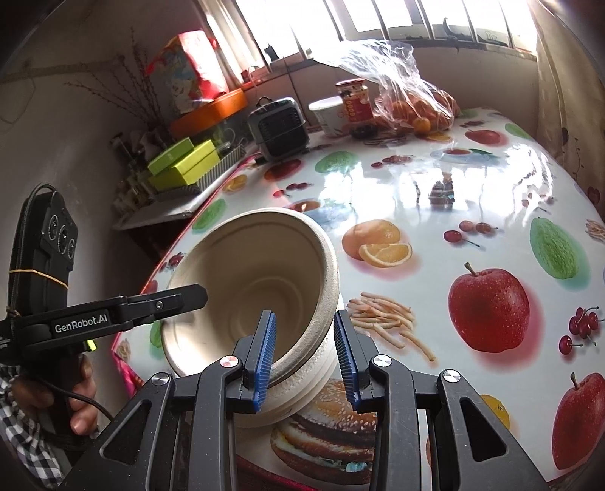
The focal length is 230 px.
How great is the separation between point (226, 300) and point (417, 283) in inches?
6.54

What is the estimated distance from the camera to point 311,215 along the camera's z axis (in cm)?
31.0

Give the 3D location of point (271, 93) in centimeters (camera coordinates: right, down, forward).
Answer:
(-10.7, -57.8, 66.9)

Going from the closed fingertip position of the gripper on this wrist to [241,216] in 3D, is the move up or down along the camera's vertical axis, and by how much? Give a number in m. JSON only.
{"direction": "up", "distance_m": 0.068}

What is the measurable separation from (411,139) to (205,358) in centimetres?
47.9

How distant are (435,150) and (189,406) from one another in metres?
0.45

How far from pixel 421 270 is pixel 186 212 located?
54.3cm

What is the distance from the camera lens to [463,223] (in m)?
0.21

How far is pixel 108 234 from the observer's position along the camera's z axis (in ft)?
2.75

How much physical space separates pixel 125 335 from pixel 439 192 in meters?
0.52

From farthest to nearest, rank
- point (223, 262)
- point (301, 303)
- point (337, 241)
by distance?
point (337, 241)
point (223, 262)
point (301, 303)

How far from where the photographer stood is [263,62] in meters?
0.60

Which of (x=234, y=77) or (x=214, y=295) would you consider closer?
(x=214, y=295)

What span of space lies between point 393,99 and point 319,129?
0.26 m

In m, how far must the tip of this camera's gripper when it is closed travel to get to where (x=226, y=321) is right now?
0.08

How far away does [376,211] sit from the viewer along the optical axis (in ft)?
0.89

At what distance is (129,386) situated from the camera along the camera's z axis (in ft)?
0.71

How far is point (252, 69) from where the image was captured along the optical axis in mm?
639

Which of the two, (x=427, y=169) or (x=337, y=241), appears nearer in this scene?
(x=337, y=241)

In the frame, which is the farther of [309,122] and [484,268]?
[309,122]

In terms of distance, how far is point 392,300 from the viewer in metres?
0.19

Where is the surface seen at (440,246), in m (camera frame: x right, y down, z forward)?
(0.139, -0.010, 0.203)

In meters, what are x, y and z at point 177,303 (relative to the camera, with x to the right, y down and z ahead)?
(-0.077, 0.029, 0.128)

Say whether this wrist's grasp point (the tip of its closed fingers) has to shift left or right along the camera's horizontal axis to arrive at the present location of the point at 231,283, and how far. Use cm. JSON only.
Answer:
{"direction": "left", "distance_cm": 6.0}

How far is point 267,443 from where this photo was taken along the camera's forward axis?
0.444 feet

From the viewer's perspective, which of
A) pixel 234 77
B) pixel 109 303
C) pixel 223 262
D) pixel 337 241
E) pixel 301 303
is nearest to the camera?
pixel 109 303

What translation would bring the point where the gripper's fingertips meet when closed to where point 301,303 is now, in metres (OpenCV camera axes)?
(-0.002, -0.004, 0.034)
